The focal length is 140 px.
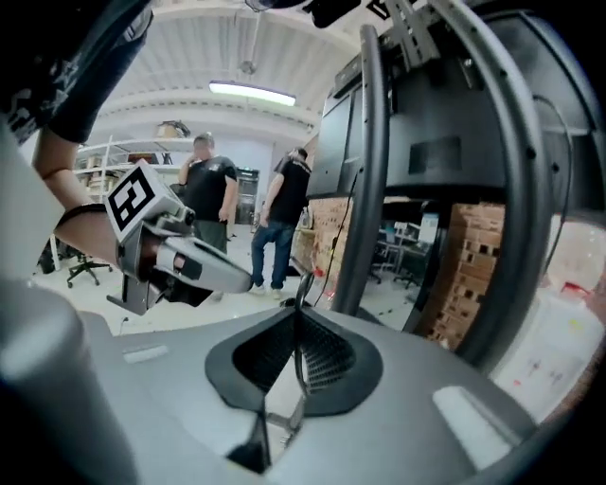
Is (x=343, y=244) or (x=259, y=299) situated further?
(x=259, y=299)

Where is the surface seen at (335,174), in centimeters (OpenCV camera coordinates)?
(11.3, -22.6, 46.0)

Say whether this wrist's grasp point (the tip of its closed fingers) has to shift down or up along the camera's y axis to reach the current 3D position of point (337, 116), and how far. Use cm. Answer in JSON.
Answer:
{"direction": "up", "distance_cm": 58.9}

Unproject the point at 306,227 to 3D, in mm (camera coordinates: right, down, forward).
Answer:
(49, -173, 1962)

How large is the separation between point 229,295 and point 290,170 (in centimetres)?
132.4

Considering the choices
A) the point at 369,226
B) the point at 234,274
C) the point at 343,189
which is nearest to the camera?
the point at 234,274

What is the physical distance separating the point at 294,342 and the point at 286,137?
3.16 metres

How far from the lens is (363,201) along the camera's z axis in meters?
0.21

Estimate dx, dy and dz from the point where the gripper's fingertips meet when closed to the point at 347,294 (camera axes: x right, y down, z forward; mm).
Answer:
(82, 36, 116)

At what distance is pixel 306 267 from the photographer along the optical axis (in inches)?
84.00

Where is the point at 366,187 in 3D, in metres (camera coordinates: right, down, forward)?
(0.101, -0.084, 0.206)

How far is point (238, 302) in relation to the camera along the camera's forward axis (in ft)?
4.04

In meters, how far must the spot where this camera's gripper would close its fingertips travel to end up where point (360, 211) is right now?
0.18

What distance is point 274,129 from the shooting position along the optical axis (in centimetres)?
223.2

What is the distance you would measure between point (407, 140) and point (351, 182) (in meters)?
0.18

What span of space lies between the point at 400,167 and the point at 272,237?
1149 millimetres

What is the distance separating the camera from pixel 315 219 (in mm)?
2038

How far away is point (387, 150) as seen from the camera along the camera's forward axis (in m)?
0.19

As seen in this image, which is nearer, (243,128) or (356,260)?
(356,260)

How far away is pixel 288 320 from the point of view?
0.308 feet

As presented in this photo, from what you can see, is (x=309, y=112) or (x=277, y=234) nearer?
(x=277, y=234)

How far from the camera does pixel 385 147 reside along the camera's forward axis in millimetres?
187

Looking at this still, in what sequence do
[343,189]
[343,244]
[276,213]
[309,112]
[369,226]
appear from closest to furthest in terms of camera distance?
[369,226], [343,189], [343,244], [276,213], [309,112]

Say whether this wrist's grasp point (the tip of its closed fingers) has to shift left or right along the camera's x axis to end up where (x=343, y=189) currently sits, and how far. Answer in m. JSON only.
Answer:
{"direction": "right", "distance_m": 0.130}

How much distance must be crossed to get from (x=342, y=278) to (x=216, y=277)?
0.19 metres

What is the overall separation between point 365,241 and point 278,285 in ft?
4.46

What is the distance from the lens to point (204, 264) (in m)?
0.15
